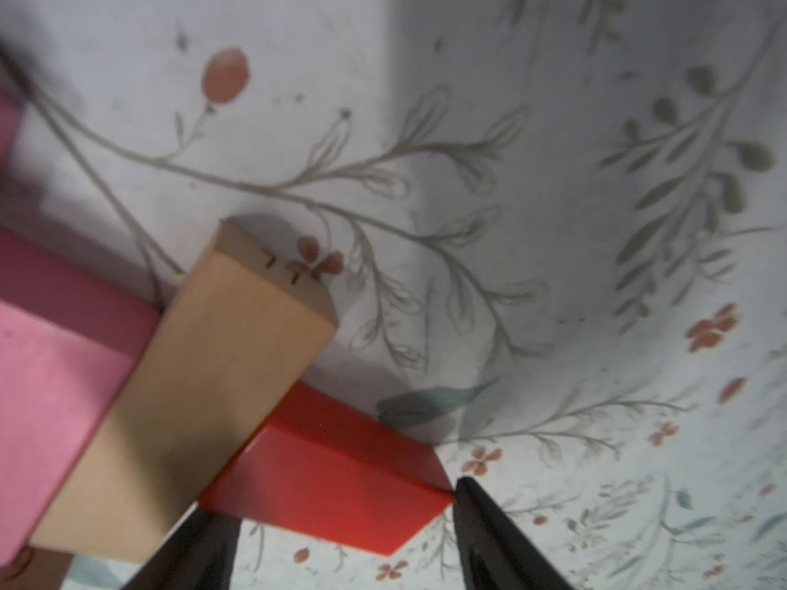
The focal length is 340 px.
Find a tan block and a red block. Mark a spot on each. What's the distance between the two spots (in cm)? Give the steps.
Tan block: at (216, 376), depth ≈ 5.9 cm
Red block: at (331, 486), depth ≈ 7.7 cm
Difference in the image plane ≈ 3.3 cm
Depth difference = 7.7 - 5.9 = 1.8 cm
Total distance = sqrt(difference in the image plane^2 + depth difference^2) = sqrt(3.3^2 + 1.8^2) = 3.8 cm
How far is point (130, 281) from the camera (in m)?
0.063
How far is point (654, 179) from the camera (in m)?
0.074
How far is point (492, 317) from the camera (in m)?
0.084
